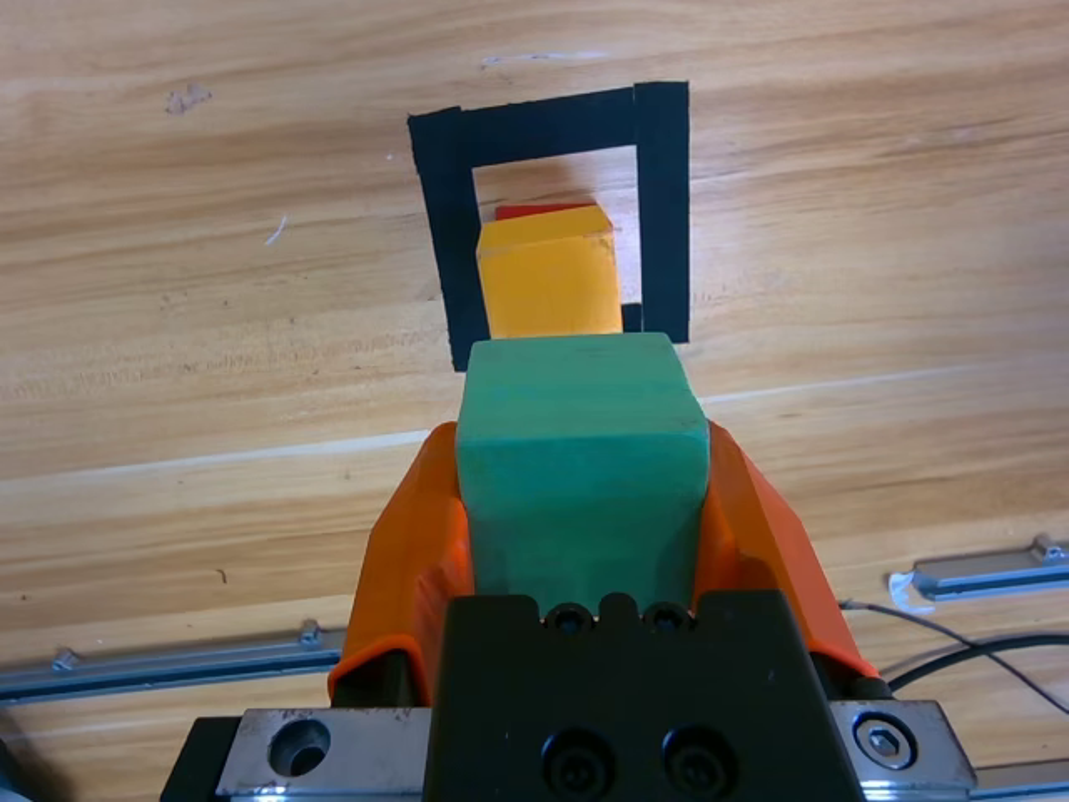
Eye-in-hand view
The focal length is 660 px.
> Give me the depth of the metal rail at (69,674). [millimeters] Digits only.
345
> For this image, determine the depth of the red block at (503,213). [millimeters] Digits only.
253
